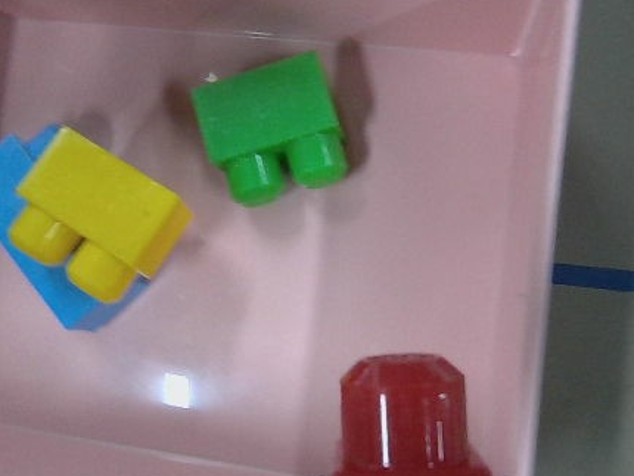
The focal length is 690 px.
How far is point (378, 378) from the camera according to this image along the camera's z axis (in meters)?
0.143

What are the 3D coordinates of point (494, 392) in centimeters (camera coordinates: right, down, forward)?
(8.2, 7.1, 30.8)

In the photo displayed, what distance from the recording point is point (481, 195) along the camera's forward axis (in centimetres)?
32.2

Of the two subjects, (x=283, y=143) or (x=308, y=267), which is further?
(x=308, y=267)

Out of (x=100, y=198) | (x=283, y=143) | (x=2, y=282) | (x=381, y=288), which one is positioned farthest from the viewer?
(x=2, y=282)

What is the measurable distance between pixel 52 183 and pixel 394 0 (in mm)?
157

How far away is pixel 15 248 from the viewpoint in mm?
307

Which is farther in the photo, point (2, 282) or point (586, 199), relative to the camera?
point (2, 282)

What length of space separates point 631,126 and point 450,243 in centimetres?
9.8

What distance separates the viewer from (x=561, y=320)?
1.012 ft

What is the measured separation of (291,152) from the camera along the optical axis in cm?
31.2

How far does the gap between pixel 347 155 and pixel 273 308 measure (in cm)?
8.4

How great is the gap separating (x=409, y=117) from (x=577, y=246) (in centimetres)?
10.0

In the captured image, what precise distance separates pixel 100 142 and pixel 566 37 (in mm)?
244

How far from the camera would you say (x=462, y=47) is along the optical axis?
31.5 cm

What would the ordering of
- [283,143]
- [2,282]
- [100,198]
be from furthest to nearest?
[2,282] → [283,143] → [100,198]

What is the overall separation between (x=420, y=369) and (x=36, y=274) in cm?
22.3

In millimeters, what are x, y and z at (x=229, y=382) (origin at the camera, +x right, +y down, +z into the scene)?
(-44, 73, 344)

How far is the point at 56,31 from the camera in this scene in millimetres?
360

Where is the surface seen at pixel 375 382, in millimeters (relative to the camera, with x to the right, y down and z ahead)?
(12, 30, 142)

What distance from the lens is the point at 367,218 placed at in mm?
335

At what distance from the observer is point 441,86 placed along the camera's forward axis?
0.328m

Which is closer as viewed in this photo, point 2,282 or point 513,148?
point 513,148
